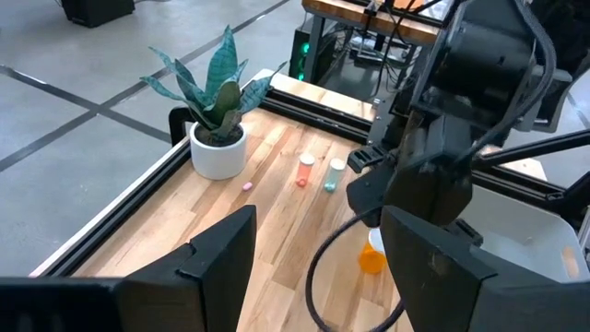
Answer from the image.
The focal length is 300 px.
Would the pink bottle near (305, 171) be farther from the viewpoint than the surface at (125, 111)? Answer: Nope
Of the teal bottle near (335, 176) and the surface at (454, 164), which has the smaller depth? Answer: The surface at (454, 164)
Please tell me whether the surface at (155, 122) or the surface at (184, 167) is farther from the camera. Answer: The surface at (155, 122)
